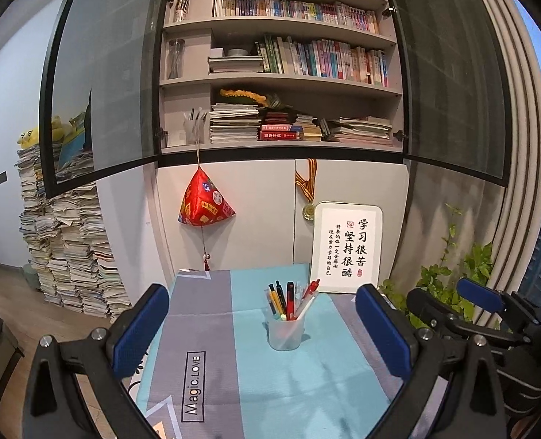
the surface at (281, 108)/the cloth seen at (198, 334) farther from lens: surface at (281, 108)
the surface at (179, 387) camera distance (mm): 294
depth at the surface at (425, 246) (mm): 847
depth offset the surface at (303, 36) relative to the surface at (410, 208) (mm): -210
